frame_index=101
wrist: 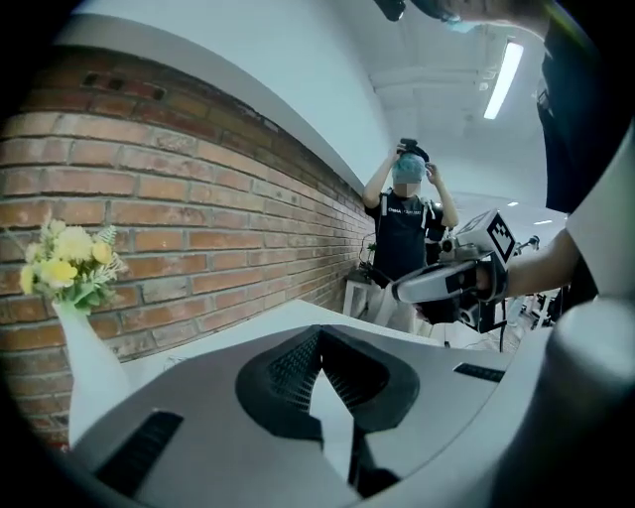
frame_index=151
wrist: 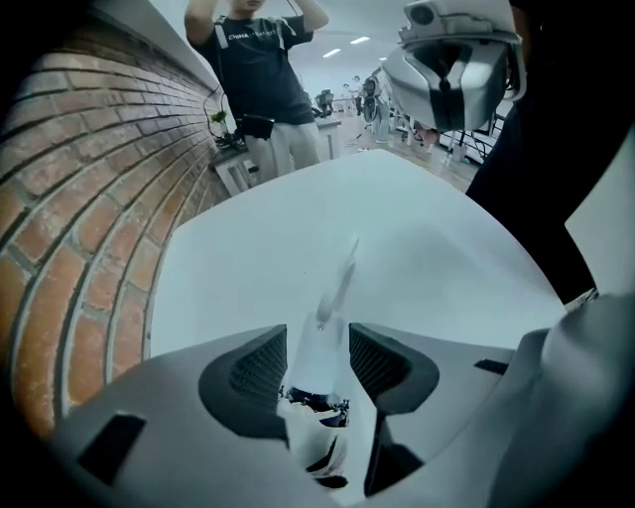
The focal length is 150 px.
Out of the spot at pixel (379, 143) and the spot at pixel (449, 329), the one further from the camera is the spot at pixel (379, 143).
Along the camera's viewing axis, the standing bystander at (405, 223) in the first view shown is 76 cm out.
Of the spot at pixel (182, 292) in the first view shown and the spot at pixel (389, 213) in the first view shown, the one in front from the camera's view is the spot at pixel (182, 292) in the first view shown.
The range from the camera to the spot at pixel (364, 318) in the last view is 13 cm.
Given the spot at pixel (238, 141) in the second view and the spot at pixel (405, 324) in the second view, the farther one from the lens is the spot at pixel (238, 141) in the second view.
